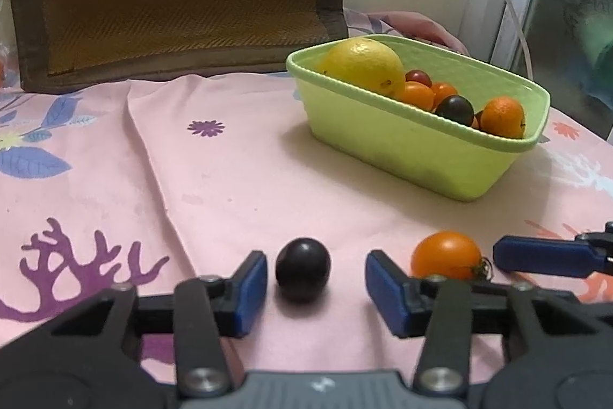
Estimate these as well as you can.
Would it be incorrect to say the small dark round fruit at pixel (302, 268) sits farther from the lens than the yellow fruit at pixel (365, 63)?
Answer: Yes.
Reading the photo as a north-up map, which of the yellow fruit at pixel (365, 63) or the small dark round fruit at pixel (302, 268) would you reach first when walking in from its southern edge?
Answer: The small dark round fruit.
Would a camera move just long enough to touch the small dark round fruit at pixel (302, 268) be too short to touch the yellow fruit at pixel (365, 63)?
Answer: Yes.
